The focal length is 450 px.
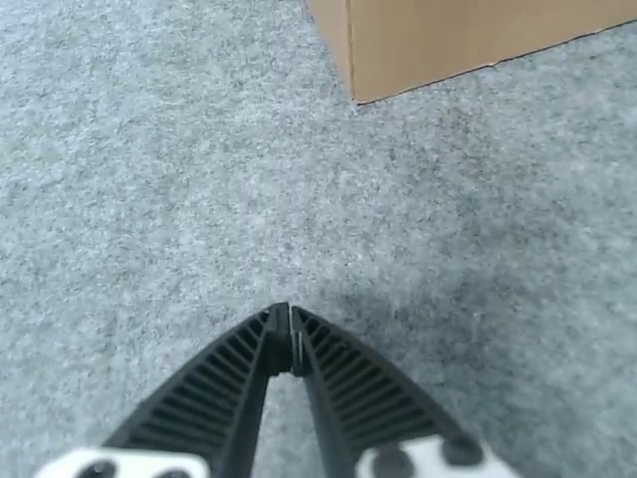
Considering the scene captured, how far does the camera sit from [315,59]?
0.733ft

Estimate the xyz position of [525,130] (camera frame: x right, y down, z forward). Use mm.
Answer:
(89, -46, 193)

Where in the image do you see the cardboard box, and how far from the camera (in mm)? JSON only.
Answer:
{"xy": [448, 41], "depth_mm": 190}

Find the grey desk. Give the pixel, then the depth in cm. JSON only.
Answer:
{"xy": [150, 179], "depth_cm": 20.2}

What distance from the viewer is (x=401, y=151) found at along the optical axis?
195mm

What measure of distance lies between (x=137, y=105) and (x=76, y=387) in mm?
133

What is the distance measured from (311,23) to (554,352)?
19.0 centimetres

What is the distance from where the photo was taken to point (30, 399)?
16.8 cm

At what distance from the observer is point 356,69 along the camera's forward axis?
0.625 feet

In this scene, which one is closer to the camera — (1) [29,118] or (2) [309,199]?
(2) [309,199]

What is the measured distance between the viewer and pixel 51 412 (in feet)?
0.542

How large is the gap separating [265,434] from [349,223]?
85 millimetres

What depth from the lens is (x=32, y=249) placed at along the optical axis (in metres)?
0.194

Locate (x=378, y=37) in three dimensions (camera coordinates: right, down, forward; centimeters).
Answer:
(2.4, -8.0, 17.8)

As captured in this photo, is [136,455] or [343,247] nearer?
[136,455]

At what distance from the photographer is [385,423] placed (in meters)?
0.082

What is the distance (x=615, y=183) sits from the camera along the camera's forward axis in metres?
0.179

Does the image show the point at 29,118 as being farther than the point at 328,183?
Yes
